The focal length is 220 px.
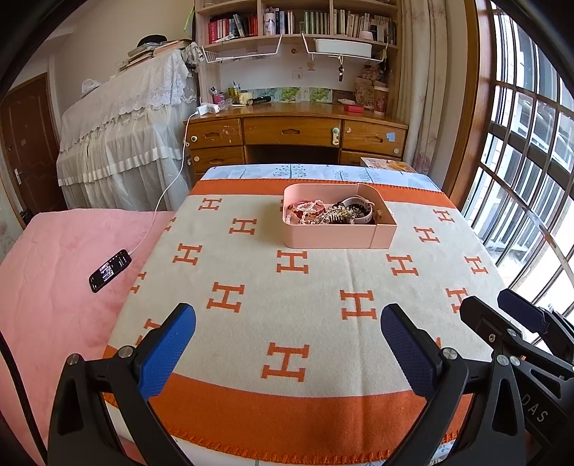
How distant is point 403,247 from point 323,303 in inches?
7.07

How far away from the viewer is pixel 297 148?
1.13 meters

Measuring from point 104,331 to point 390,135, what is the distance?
4.299 ft

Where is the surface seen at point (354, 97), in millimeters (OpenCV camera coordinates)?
(471, -991, 1210)

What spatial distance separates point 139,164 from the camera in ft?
3.47

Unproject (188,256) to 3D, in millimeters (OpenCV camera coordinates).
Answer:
(-159, 22, 337)

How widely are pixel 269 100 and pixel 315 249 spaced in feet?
4.49

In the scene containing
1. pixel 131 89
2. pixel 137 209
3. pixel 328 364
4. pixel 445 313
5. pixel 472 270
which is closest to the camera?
pixel 328 364

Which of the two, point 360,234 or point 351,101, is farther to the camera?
point 351,101

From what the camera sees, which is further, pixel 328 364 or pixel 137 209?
pixel 137 209

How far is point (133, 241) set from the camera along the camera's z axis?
0.57 metres

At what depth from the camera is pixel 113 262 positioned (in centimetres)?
50.7

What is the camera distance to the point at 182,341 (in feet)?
0.30

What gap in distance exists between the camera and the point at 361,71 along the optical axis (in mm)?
1071

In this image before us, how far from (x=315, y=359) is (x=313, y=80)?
1.58 meters

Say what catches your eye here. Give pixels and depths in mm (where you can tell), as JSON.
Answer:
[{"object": "white band", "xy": [358, 212]}, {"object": "pink box", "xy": [330, 238], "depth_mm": 328}, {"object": "wooden desk", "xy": [290, 130], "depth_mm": 983}, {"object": "black phone", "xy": [110, 269], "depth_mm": 488}]

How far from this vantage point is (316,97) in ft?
4.17

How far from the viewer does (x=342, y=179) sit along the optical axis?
1.713 ft
